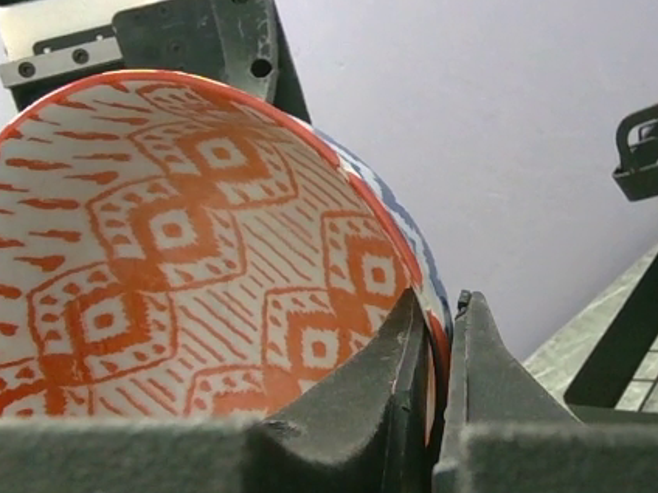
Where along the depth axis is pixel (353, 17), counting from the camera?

80.3 centimeters

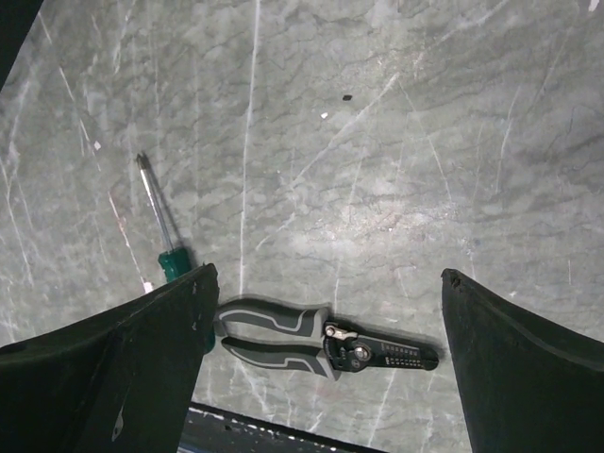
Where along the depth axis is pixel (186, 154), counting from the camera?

28.8 centimeters

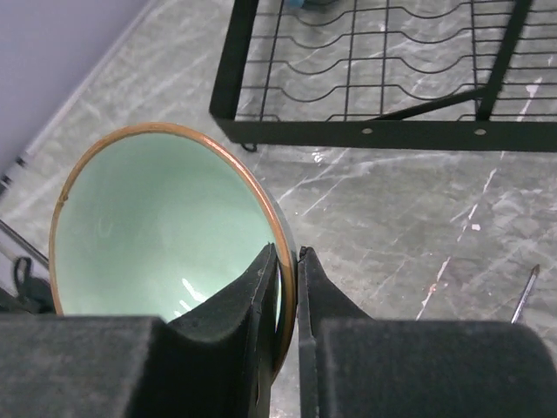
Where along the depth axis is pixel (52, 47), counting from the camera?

53.2 centimeters

